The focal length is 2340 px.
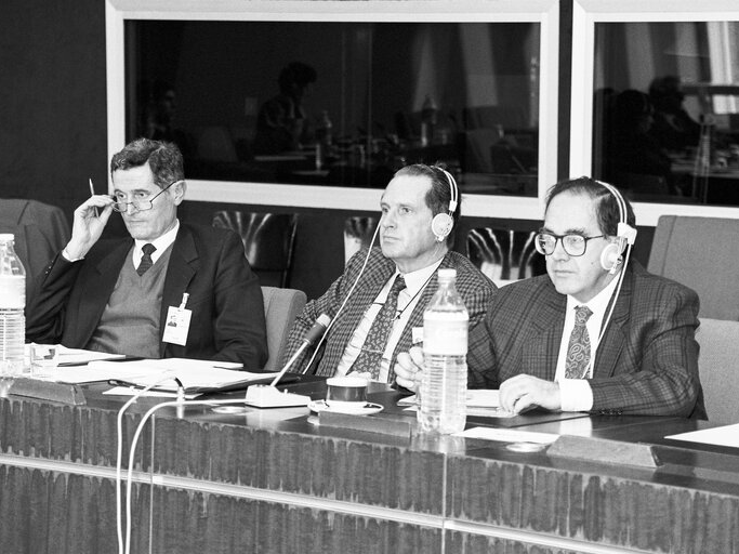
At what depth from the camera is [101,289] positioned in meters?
6.46

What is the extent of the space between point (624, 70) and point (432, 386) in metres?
5.36

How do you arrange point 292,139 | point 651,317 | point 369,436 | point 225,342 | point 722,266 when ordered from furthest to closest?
point 292,139 → point 722,266 → point 225,342 → point 651,317 → point 369,436

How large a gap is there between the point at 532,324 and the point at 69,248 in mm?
1803

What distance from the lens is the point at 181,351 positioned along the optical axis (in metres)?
6.21

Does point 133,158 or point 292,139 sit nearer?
point 133,158

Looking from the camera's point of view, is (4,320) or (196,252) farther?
(196,252)

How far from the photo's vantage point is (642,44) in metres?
9.18

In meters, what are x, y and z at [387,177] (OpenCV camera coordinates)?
(0.08, -0.42, 10.05)

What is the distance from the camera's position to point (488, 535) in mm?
3622

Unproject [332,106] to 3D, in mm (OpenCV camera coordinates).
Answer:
(-161, -747, 10270)

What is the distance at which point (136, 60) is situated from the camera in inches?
433

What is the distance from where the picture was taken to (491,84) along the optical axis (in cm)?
964

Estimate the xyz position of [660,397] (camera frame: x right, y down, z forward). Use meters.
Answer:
(0.57, 0.24, 4.59)

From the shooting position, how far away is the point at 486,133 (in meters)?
9.71

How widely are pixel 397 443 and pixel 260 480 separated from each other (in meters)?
0.30

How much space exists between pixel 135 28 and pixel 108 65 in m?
0.21

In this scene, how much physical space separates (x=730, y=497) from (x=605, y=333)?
1701 millimetres

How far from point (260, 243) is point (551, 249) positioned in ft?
16.2

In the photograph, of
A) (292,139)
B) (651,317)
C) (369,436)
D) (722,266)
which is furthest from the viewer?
(292,139)

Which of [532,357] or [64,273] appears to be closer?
[532,357]

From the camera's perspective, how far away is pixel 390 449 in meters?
3.77

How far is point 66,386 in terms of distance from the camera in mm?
4415
